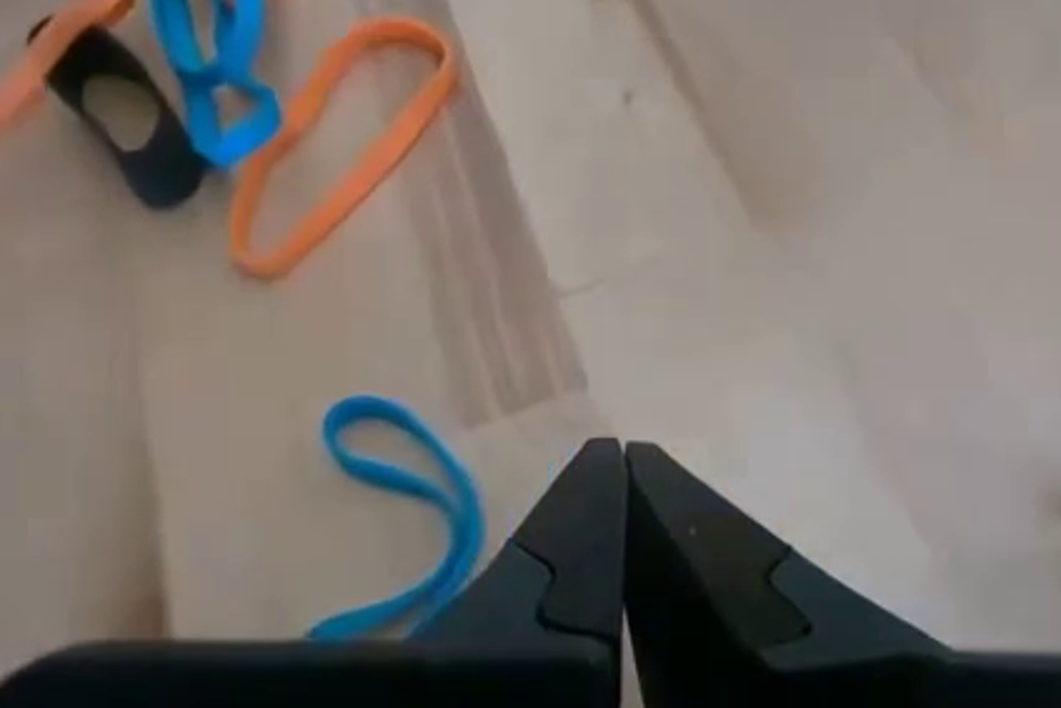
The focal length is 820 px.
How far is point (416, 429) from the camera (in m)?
0.165
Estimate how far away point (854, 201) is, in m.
0.171
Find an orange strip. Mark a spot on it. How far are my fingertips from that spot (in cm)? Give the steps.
Where the fingertips would meet: pixel (632, 469), depth: about 10.9 cm
Orange strip: pixel (379, 31), depth: about 20.7 cm
Forward = object depth - fingertip depth = 20.7 - 10.9 = 9.8 cm
Right of the fingertips: about -5.5 cm
Down from the fingertips: about -9.5 cm
Total distance = sqrt(forward^2 + right^2 + down^2) = sqrt(9.8^2 + (-5.5)^2 + (-9.5)^2) = 14.7 cm
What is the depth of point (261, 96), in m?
0.200
